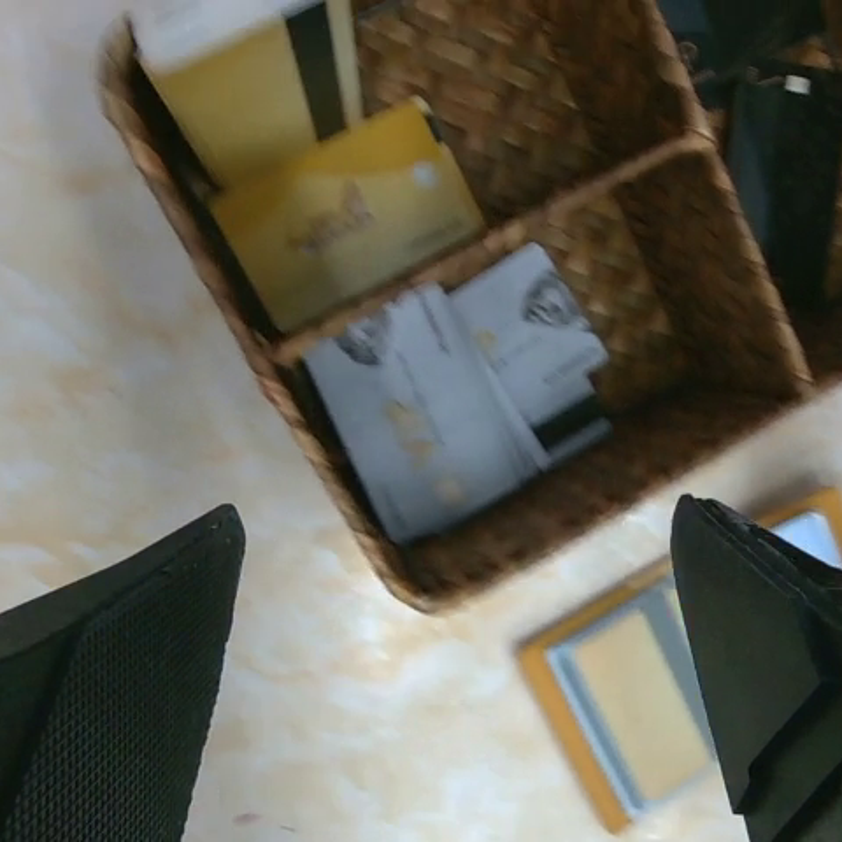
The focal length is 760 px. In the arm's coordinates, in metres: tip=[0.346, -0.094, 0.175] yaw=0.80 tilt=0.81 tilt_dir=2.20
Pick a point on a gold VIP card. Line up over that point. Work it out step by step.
Gold VIP card: pixel (365, 206)
Going straight down, the gripper lands at: (404, 444)
Offset right in the picture ~ -0.014 m
Offset up in the picture ~ 0.088 m
Picture right, in the arm's axes = (cos(yaw), sin(yaw)) = (cos(0.80), sin(0.80)) = (0.697, 0.717)
Picture up, in the arm's axes = (-sin(yaw), cos(yaw)) = (-0.717, 0.697)
Move = offset right * picture right + offset up * picture up = -0.014 * (0.697, 0.717) + 0.088 * (-0.717, 0.697) = (-0.073, 0.051) m
New position = tip + move = (0.346, -0.094) + (-0.073, 0.051) = (0.273, -0.043) m
Distance to move = sqrt((-0.073)**2 + 0.051**2) = 0.089 m
Lined up before moving (within 0.02 m)? 0.089 >= 0.02, so no
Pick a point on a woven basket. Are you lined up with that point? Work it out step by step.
Woven basket: pixel (551, 83)
Going straight down, the gripper lands at: (404, 444)
Offset right in the picture ~ 0.058 m
Offset up in the picture ~ 0.138 m
Picture right, in the arm's axes = (cos(yaw), sin(yaw)) = (cos(0.80), sin(0.80)) = (0.697, 0.717)
Picture up, in the arm's axes = (-sin(yaw), cos(yaw)) = (-0.717, 0.697)
Move = offset right * picture right + offset up * picture up = 0.058 * (0.697, 0.717) + 0.138 * (-0.717, 0.697) = (-0.059, 0.138) m
New position = tip + move = (0.346, -0.094) + (-0.059, 0.138) = (0.287, 0.044) m
Distance to move = sqrt((-0.059)**2 + 0.138**2) = 0.150 m
Lined up (within 0.02 m)? 0.150 >= 0.02, so no
